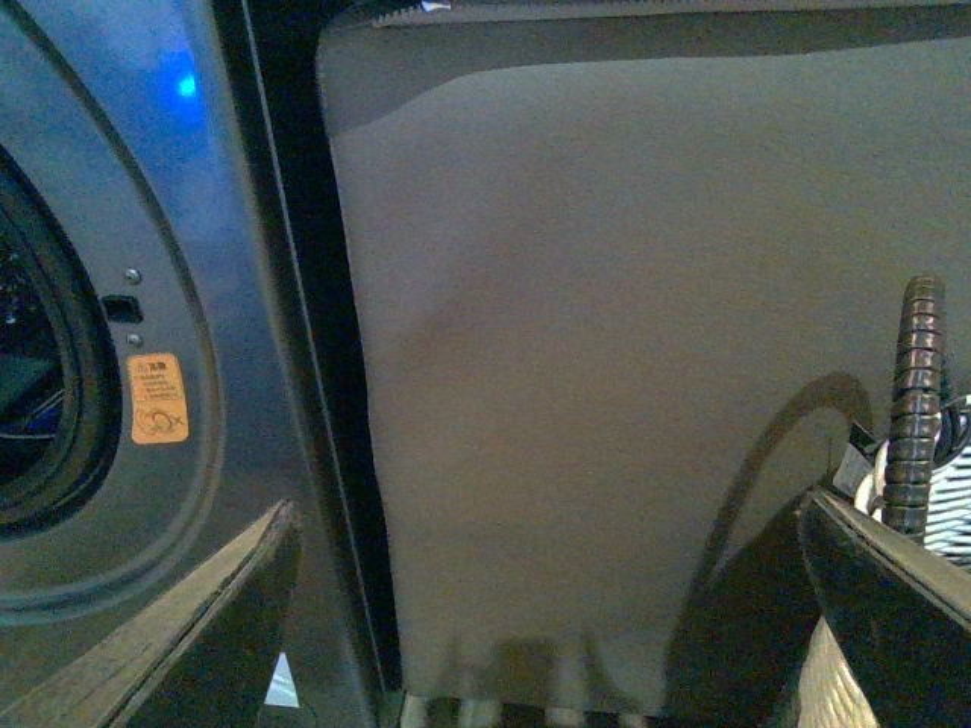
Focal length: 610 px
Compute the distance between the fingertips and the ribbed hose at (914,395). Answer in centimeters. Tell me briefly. 16 cm.
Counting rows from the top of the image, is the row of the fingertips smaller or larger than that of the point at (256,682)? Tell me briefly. The row number is smaller for the fingertips.
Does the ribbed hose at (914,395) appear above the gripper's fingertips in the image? Yes.
